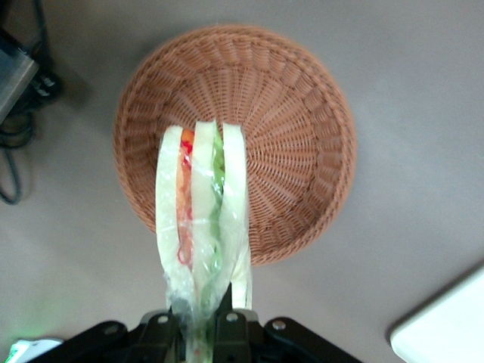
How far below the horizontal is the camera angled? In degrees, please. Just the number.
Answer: 71
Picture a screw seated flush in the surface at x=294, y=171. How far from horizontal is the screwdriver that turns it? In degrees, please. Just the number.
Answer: 86
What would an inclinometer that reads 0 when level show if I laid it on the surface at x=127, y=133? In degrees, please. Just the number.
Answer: 57
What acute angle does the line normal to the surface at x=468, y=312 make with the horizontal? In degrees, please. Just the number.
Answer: 87
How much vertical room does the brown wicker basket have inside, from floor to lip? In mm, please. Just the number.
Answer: 44
